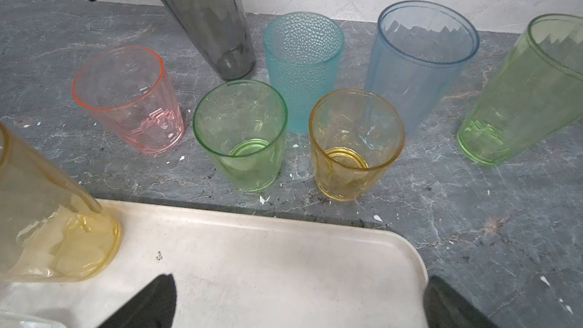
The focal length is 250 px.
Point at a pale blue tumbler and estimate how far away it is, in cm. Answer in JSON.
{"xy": [399, 73], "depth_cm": 21.2}
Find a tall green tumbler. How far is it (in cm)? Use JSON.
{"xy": [561, 75], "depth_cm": 19.7}
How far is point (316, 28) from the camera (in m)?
0.27
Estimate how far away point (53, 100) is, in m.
0.35
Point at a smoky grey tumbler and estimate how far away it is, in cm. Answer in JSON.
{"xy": [205, 6], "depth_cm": 26.3}
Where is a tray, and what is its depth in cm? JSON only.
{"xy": [293, 293], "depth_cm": 23.1}
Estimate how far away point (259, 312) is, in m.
0.22
